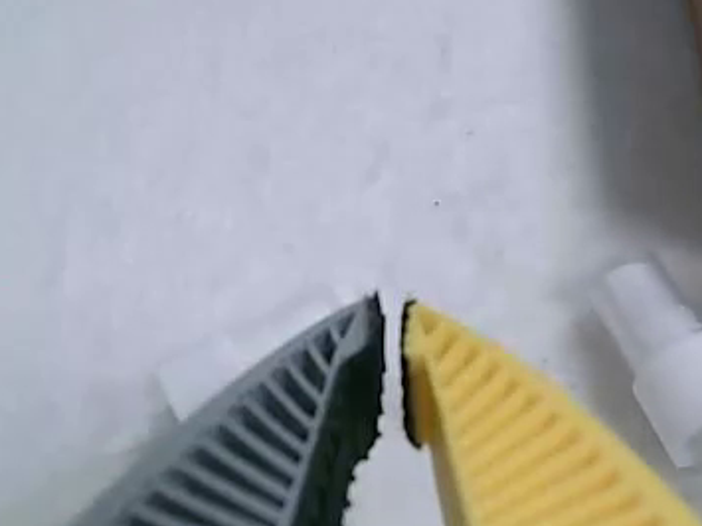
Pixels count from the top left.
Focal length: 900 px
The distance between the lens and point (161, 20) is 26.9 centimetres.
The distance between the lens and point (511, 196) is 21.2 centimetres.
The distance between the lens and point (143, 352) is 21.7 centimetres.
